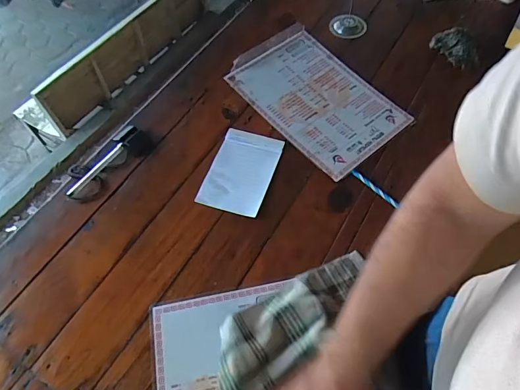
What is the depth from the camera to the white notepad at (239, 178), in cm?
63.3
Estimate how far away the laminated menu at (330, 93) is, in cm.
70.1
